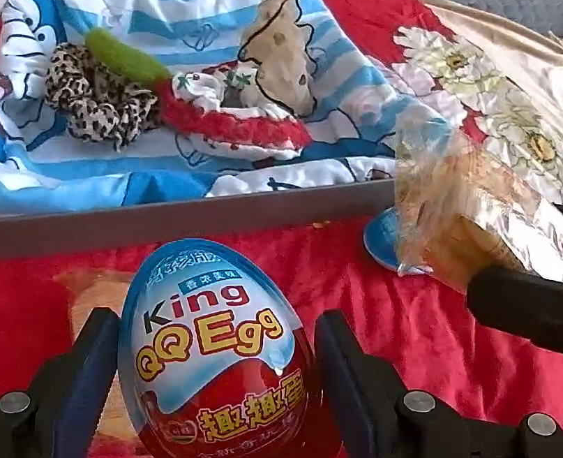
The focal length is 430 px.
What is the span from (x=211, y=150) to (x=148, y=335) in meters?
0.193

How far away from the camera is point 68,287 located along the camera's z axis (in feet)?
0.664

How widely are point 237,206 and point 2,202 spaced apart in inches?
5.09

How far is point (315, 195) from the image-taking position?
25.9 cm

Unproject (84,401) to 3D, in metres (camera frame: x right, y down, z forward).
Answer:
(-0.041, 0.038, 0.080)

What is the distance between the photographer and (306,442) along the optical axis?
10.1 centimetres

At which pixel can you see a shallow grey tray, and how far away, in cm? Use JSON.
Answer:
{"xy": [173, 220], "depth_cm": 23.6}

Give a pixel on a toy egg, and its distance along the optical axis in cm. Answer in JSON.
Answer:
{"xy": [222, 370], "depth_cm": 9.1}

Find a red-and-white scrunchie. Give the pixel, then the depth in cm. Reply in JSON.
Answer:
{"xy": [236, 122], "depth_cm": 26.2}

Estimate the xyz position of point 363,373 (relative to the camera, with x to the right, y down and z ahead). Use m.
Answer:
(0.018, 0.031, 0.089)

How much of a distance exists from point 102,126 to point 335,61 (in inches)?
7.85

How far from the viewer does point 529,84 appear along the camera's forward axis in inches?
23.28

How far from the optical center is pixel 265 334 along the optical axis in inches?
3.85

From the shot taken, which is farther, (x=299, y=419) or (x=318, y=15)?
(x=318, y=15)

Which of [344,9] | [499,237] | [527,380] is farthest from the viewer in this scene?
[344,9]

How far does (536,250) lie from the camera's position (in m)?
0.105

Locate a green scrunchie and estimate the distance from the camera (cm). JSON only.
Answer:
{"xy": [124, 56], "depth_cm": 25.8}

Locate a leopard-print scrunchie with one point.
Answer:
(100, 98)

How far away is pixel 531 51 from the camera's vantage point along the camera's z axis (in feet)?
2.252

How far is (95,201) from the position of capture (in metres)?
0.210

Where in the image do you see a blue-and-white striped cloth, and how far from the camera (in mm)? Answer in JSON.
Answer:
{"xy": [152, 35], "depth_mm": 338}

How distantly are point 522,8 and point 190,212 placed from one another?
1080 mm

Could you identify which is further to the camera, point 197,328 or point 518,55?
point 518,55
